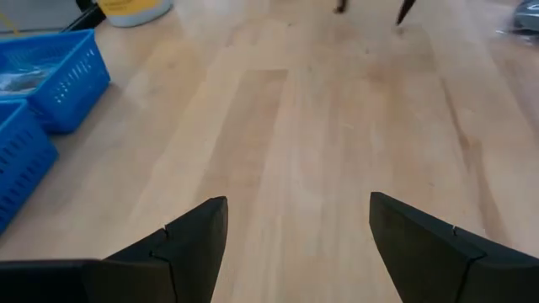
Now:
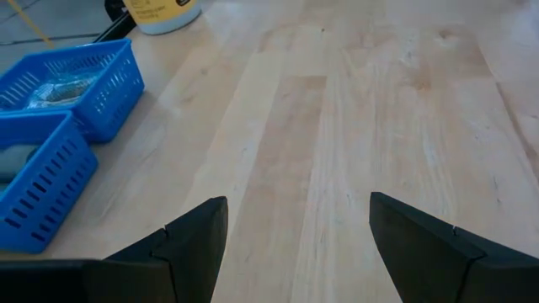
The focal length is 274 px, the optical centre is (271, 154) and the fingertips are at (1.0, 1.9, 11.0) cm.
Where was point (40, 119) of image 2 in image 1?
out of view
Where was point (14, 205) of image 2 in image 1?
out of view
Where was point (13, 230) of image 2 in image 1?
out of view
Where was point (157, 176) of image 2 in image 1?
[117, 167]
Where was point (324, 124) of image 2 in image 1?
[282, 116]
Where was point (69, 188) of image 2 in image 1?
[24, 177]
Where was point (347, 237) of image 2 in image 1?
[294, 223]
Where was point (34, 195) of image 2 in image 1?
out of view
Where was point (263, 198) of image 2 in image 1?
[217, 187]
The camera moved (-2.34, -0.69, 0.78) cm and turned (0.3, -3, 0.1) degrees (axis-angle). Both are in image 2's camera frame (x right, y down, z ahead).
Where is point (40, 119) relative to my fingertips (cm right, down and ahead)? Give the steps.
Same point in image 1: out of view, so can't triangulate
Estimated depth ≈ 22.9 cm
Right of the camera ≈ -19.6 cm
Down from the camera ≈ -3.0 cm
From the fingertips = (right, down, depth) − fingertips = (-19.6, -3.0, 22.9) − (1.0, 1.9, 11.0) = (-20.6, -4.9, 11.9) cm
Between the fingers? no
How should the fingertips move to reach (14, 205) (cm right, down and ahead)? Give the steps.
Same point in image 1: out of view, so can't triangulate
Estimated depth ≈ 18.3 cm
Right of the camera ≈ -17.4 cm
Down from the camera ≈ 3.5 cm
From the fingertips = (right, down, depth) − fingertips = (-17.4, 3.5, 18.3) − (1.0, 1.9, 11.0) = (-18.4, 1.6, 7.3) cm
Between the fingers? no
